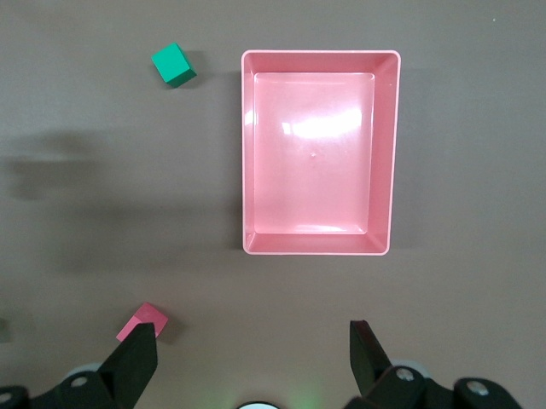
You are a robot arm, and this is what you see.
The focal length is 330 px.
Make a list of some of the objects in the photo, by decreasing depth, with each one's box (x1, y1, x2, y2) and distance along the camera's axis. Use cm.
pink plastic tray: [241, 50, 400, 255]; 60.5 cm
green cube: [151, 43, 197, 88]; 54.6 cm

